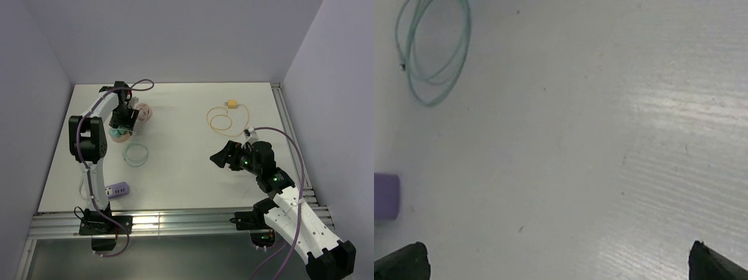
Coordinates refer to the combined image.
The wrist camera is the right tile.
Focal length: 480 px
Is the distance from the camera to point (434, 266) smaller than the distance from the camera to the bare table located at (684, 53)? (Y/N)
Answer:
N.
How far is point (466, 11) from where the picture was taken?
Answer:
Around 46.2 cm.
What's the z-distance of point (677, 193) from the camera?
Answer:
Around 28.4 cm.
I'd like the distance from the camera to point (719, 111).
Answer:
Around 27.4 cm.
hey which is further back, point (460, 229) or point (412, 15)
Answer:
Point (412, 15).
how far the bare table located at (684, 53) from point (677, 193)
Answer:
Around 8.6 cm.
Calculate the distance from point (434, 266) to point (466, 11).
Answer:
Around 24.3 cm.
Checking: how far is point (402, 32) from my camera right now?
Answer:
Around 54.4 cm.
